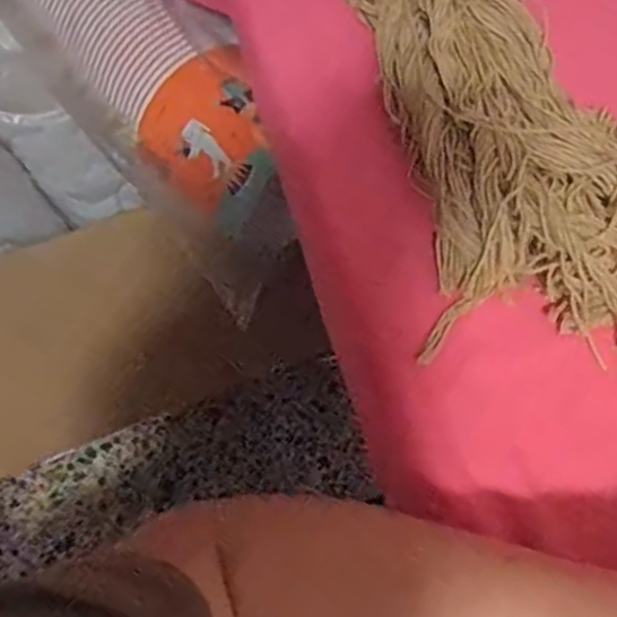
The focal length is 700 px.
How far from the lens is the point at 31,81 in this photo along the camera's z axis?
0.915 m

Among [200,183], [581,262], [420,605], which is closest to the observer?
[420,605]

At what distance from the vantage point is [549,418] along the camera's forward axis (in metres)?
0.330

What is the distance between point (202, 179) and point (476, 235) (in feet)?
1.112

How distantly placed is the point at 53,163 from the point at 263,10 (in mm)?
557

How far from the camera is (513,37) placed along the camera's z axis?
386 millimetres

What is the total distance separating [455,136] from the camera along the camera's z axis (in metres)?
0.367

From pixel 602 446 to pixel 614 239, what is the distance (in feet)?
0.330

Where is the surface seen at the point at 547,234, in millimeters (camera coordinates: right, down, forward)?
(119, -37, 336)

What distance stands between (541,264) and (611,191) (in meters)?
0.054

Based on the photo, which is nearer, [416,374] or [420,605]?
[420,605]

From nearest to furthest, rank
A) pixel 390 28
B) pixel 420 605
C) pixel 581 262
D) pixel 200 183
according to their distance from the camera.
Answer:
pixel 420 605, pixel 581 262, pixel 390 28, pixel 200 183

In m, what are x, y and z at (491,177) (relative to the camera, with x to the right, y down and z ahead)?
(0.095, -0.067, 0.352)

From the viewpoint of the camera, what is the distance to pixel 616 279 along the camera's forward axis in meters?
0.323

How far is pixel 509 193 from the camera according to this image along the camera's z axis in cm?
33.6

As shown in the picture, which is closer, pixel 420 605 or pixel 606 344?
pixel 420 605

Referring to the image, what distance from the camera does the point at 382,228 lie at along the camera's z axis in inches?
15.32

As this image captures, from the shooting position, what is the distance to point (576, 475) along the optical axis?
1.050ft

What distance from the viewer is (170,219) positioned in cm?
67.8

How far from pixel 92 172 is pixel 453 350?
2.450ft

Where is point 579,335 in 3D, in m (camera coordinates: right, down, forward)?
(0.137, 0.013, 0.343)

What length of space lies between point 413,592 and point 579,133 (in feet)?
0.796
